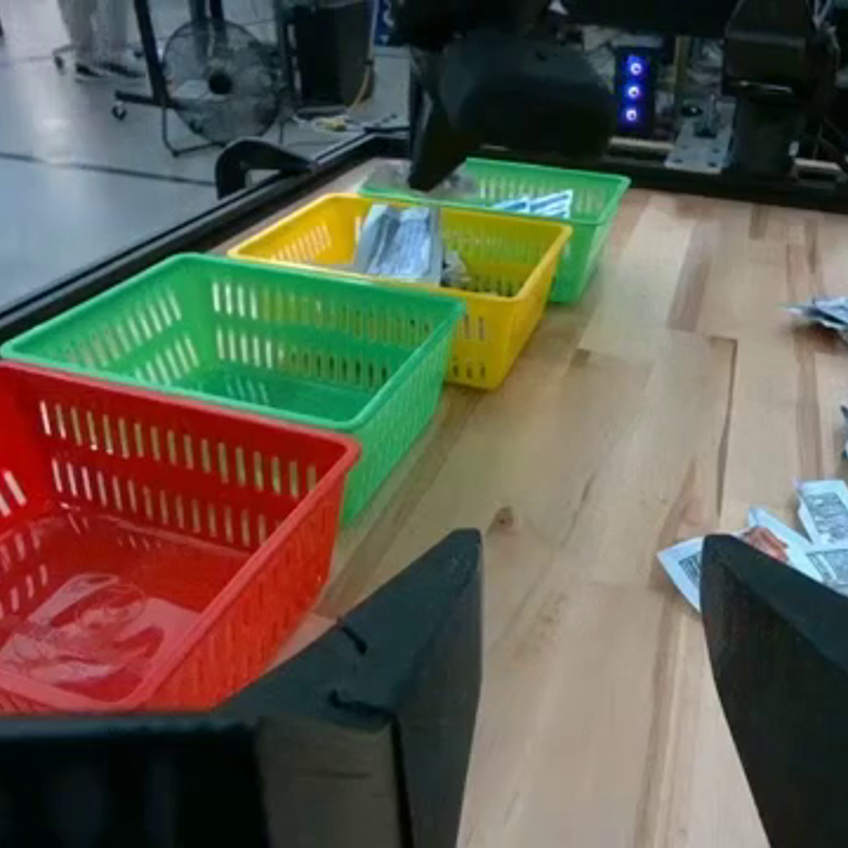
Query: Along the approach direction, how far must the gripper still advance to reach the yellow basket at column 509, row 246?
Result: Approximately 0.398 m.
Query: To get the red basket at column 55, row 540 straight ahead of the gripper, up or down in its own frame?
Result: Down.
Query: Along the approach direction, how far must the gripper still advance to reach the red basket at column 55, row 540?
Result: Approximately 0.169 m.
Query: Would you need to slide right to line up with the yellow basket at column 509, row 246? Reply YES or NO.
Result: NO
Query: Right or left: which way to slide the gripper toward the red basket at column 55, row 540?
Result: left
